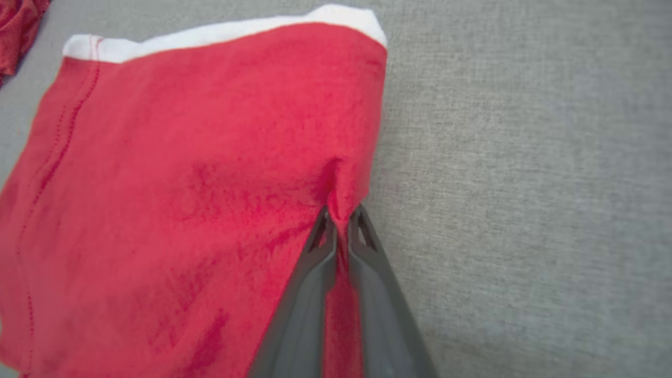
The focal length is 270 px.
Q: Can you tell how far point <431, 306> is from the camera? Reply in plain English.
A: Roughly 10.2 centimetres.
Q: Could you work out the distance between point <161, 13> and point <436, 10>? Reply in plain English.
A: Best guess: 21.0 centimetres.
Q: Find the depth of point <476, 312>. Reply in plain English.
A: Roughly 9.8 centimetres.
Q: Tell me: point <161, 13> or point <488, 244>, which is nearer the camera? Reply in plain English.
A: The closer one is point <488, 244>.
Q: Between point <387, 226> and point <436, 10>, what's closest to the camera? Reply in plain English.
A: Point <387, 226>, it seems.
